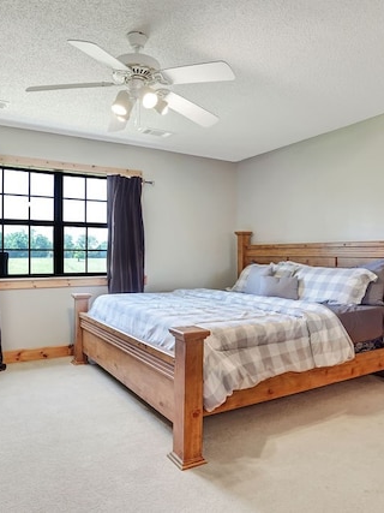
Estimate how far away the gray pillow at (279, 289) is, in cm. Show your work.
Opposite edges: (260, 285), (298, 288)
Real size ≈ 38.0 cm
Apparent size = √((298 − 260)² + (288 − 285)²) = 38 px
Focal length ≈ 380 px
Distance = focal length × real size ÷ apparent size = 380 × 38.0 ÷ 38 = 380.0 cm
